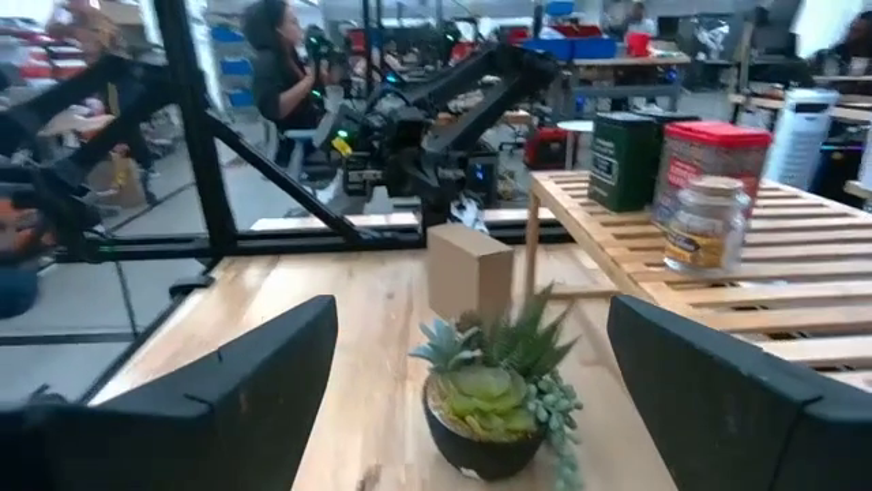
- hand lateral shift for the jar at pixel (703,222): right by 6 in
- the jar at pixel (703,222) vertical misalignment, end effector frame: down by 1 in
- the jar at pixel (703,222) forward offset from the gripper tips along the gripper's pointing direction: 6 in
